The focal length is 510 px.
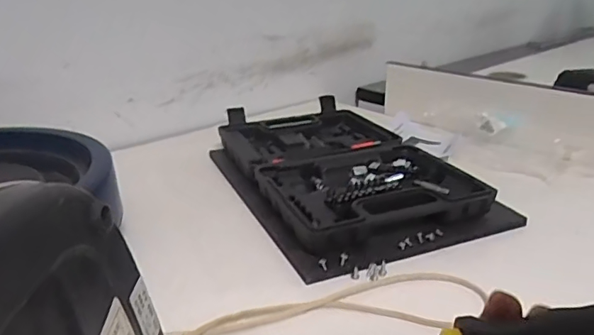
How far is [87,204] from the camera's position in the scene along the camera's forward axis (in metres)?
0.204

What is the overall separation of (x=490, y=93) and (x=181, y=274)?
53.2 centimetres

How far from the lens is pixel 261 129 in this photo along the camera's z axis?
72.2cm

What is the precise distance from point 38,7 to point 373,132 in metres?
0.460

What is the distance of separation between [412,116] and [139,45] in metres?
0.443

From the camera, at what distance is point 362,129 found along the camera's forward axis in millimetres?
736

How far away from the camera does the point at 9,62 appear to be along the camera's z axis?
63.0 cm

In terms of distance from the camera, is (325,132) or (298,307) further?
(325,132)

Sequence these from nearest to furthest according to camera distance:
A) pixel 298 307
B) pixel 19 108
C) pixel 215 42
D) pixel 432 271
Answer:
pixel 298 307 < pixel 432 271 < pixel 19 108 < pixel 215 42

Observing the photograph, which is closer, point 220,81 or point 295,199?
point 295,199

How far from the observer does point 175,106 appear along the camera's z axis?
0.817m

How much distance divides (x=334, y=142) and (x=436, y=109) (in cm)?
19.8

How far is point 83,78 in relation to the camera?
0.685 metres

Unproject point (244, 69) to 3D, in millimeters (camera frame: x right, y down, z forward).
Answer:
(-90, -167, 863)

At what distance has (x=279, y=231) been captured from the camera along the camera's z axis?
49.4cm

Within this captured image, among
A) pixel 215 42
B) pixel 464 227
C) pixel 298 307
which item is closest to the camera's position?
pixel 298 307

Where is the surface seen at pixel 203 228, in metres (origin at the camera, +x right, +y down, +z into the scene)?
(-0.100, 0.065, 0.537)

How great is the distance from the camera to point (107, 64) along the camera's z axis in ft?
2.292

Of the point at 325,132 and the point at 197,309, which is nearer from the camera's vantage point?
the point at 197,309

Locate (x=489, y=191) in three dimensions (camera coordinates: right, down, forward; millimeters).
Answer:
(191, 24, 502)

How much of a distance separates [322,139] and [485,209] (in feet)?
0.869

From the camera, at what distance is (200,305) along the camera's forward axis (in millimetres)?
423

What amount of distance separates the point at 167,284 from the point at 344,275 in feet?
0.512
